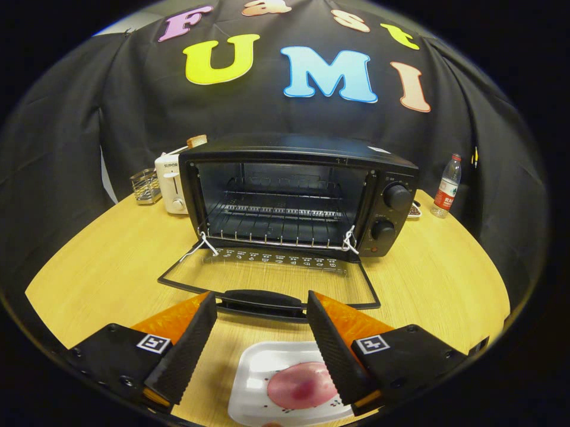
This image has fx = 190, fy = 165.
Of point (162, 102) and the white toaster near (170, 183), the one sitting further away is point (162, 102).
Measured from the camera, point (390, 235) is twenty-five centimetres away.
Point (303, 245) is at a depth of twenty-seven centimetres.
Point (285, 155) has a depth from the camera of twenty-one centimetres.
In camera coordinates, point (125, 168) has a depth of sixty-one centimetres.
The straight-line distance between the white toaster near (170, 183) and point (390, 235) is forty-two centimetres.
